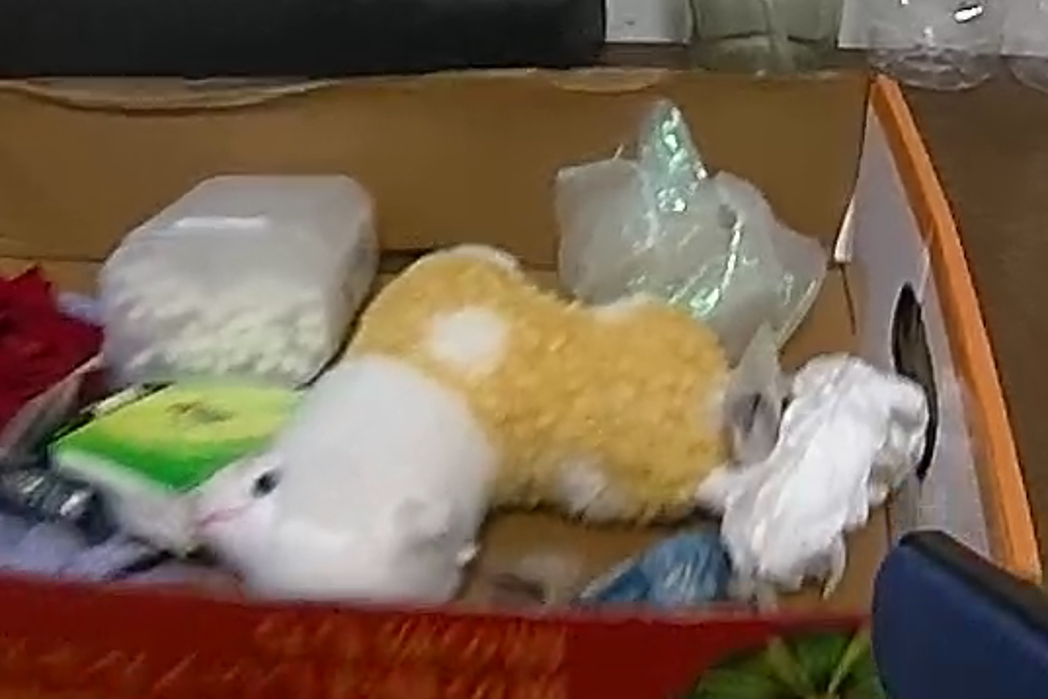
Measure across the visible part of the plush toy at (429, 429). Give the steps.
Real size ≈ 13.3 cm
Endpoints: (197, 511), (709, 331)
Apparent size = √((709 - 197)² + (511 - 331)²) = 543 px
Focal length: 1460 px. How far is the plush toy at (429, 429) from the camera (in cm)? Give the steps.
Depth = focal length · real size / apparent size = 1460 · 13.3 / 543 = 35.8 cm
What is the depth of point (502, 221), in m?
0.48
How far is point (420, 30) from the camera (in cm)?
55.4
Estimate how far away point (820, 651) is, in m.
0.25
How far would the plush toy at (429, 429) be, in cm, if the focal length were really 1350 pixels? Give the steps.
Depth = focal length · real size / apparent size = 1350 · 13.3 / 543 = 33.1 cm
